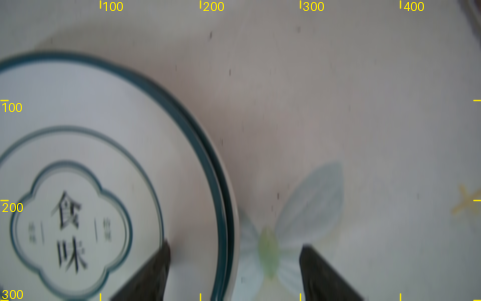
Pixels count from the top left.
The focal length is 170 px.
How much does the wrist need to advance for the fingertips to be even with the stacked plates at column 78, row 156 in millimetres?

Roughly 26 mm.

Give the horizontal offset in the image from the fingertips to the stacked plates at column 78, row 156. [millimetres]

Left by 88 mm.

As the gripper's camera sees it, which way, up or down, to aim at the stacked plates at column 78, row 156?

Up.

